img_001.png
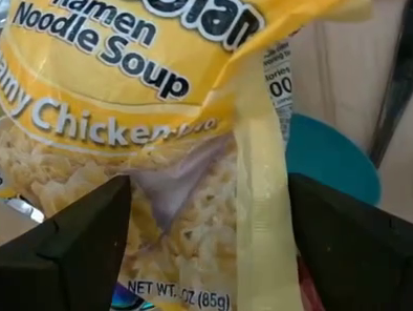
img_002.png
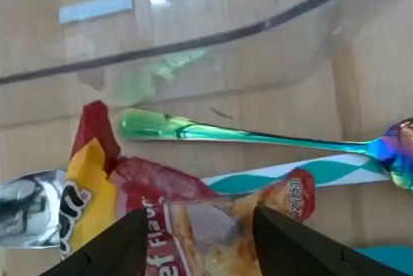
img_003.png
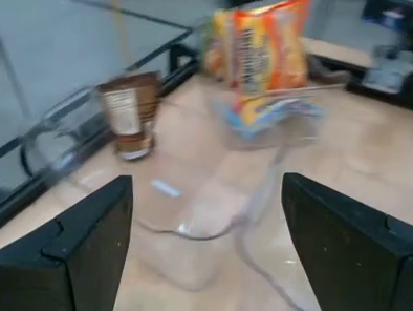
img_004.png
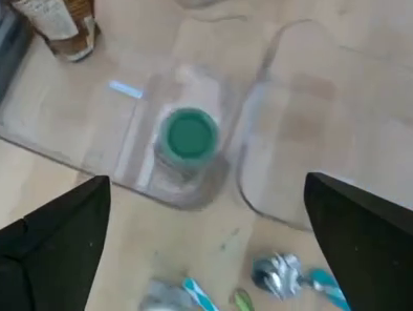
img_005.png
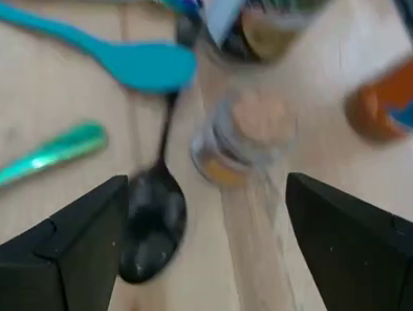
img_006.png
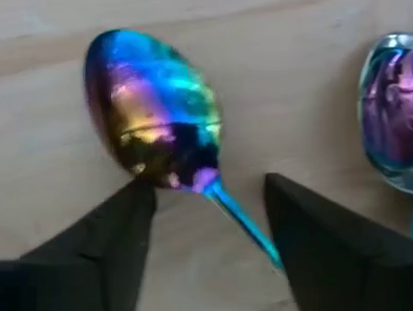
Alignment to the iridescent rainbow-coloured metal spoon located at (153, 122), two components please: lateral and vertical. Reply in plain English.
Approximately 1.5 centimeters left and 2.6 centimeters up.
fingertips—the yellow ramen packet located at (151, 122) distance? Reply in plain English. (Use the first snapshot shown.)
I'd put it at 2.9 centimeters.
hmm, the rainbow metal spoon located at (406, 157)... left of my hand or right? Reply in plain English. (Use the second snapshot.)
Right for the rainbow metal spoon located at (406, 157).
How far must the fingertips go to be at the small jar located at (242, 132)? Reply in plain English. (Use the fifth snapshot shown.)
About 4.1 centimeters from the small jar located at (242, 132).
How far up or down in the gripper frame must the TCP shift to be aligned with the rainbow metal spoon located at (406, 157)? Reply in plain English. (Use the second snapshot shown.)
That's 1.0 centimeters up, gripper frame.
